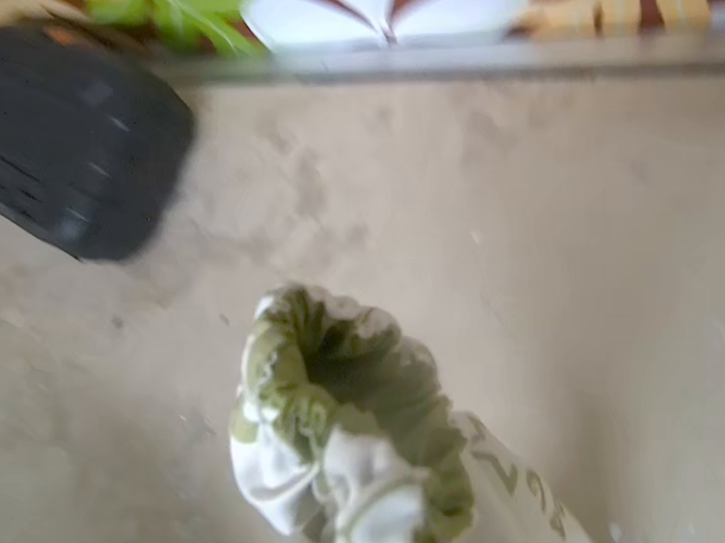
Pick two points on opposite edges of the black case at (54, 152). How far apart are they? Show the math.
Actual size ≈ 13.8 cm
Opposite edges: (19, 225), (108, 45)
Size in pixels = √((108 − 19)² + (225 − 45)²) = 201 px
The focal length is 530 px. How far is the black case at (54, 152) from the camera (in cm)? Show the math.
Distance = focal length × actual size ÷ size in pixels = 530 × 13.8 ÷ 201 = 36.4 cm
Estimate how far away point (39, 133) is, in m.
0.396
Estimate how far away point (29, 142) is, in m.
0.398
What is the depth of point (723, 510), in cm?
24.6
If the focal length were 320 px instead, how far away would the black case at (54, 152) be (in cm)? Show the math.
Distance = focal length × actual size ÷ size in pixels = 320 × 13.8 ÷ 201 = 22.0 cm
